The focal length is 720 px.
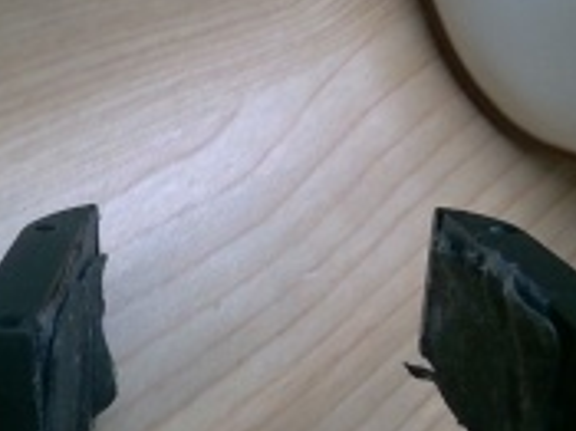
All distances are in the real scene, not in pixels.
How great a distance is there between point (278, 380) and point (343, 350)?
0.049ft

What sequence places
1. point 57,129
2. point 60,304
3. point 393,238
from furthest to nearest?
1. point 393,238
2. point 57,129
3. point 60,304

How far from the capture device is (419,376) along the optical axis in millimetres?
138

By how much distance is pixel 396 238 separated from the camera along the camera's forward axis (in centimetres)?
15.0

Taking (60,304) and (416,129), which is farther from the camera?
(416,129)

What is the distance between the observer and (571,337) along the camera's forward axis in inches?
2.91

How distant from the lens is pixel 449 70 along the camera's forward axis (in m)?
0.17

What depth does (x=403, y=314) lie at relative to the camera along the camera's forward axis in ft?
0.47

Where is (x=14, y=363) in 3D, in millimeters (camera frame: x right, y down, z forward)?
(-27, 15, 67)

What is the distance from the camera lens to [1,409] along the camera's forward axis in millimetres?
68

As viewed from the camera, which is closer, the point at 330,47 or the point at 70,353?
the point at 70,353

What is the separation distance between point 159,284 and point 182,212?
0.60 inches

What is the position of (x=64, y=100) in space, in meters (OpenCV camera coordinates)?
(-0.042, -0.022, 0.131)

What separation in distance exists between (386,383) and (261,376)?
0.03 m

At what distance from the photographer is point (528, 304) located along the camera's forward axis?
0.266 ft

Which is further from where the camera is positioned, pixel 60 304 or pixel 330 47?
pixel 330 47

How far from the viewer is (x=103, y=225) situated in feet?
0.41

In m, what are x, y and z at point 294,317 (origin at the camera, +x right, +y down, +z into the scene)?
(0.001, 0.019, 0.133)

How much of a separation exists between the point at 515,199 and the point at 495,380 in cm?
8.7

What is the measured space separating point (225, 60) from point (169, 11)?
0.02 m

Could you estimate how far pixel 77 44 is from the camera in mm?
137

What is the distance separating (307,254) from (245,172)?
0.066 ft

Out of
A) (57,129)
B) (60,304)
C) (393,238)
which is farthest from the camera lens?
(393,238)
